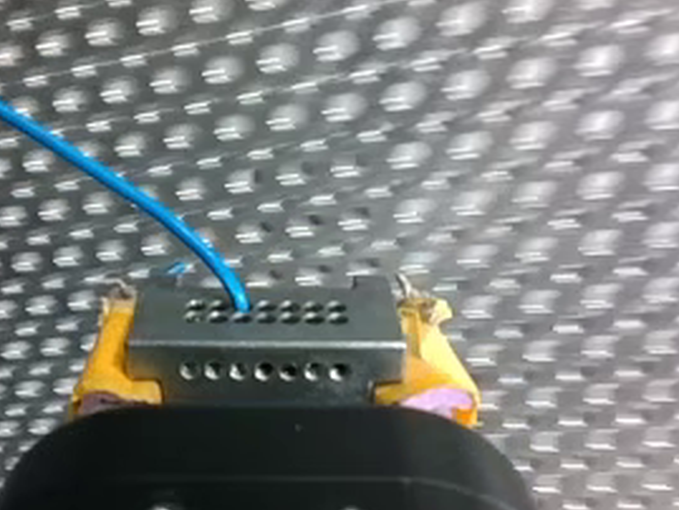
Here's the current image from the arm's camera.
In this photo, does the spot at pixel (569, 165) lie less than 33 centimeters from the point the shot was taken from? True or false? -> true
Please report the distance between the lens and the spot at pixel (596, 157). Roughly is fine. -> Along the camera's viewing axis, the spot at pixel (596, 157) is 26 centimeters out.
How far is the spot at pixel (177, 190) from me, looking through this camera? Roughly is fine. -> Seen from the camera, the spot at pixel (177, 190) lies at a depth of 29 centimeters.
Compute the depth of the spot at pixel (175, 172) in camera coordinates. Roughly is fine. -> The z-distance from the camera to the spot at pixel (175, 172) is 28 centimeters.
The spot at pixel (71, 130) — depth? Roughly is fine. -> The spot at pixel (71, 130) appears at a camera distance of 28 centimeters.
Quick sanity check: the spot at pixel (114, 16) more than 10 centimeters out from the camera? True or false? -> true
